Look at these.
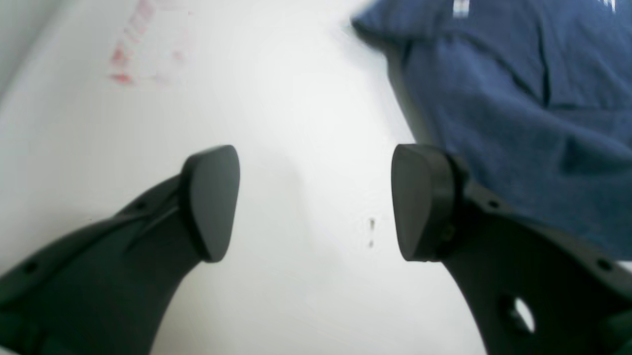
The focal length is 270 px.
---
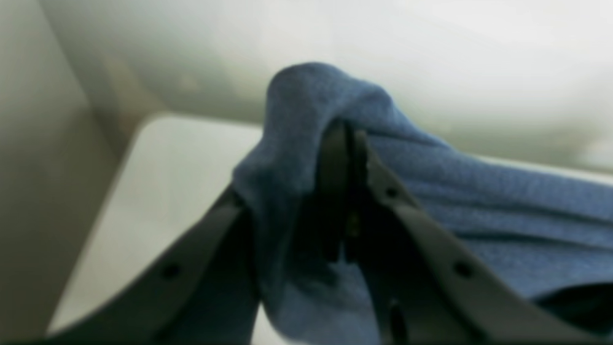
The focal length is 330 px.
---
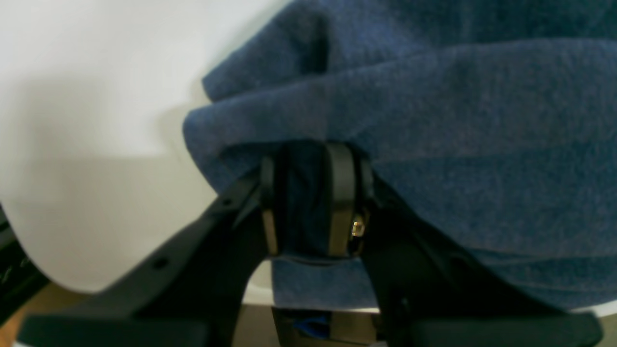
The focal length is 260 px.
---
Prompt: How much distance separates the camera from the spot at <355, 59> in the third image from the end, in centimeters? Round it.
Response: 31 cm

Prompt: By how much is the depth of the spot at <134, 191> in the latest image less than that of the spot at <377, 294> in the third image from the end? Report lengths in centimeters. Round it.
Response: 3 cm

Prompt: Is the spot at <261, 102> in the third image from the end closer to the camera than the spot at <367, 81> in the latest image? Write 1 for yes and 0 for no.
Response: 0

